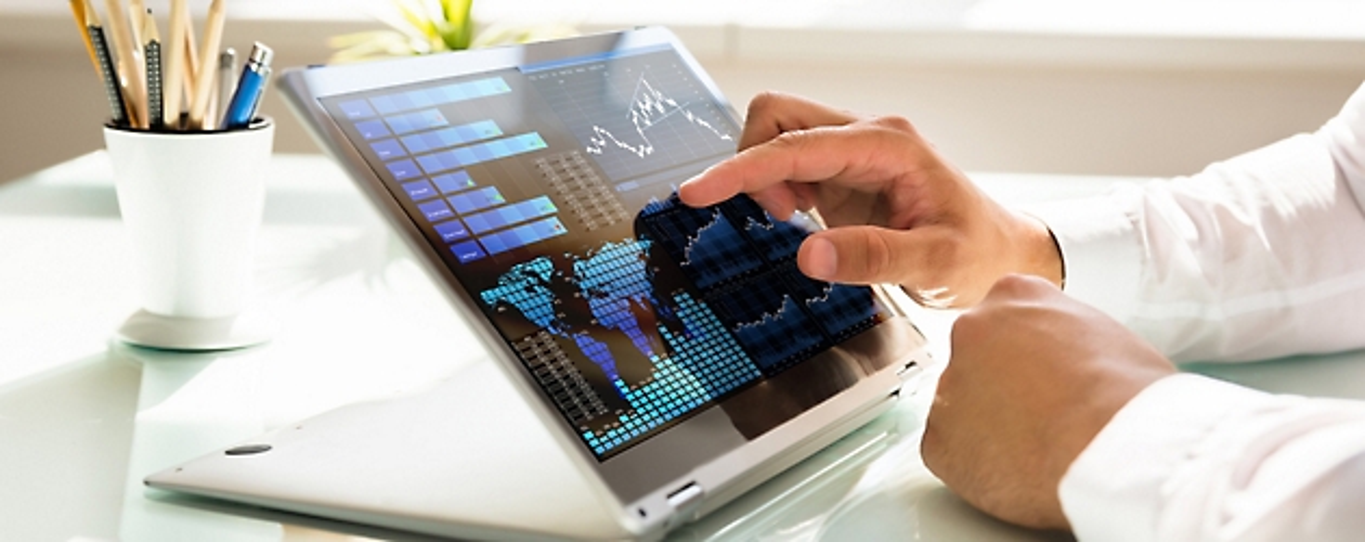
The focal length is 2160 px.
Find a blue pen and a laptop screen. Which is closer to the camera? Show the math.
Blue pen: pixel (250, 87), depth ~ 117.8 cm
Laptop screen: pixel (603, 233), depth ~ 102.8 cm
Compare the depths: 102.8 < 117.8
Closer to the camera: laptop screen
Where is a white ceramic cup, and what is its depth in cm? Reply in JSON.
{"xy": [191, 228], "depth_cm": 116.8}
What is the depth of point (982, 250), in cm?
117.6
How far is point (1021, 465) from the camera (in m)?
0.95
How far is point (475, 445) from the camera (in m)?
1.01
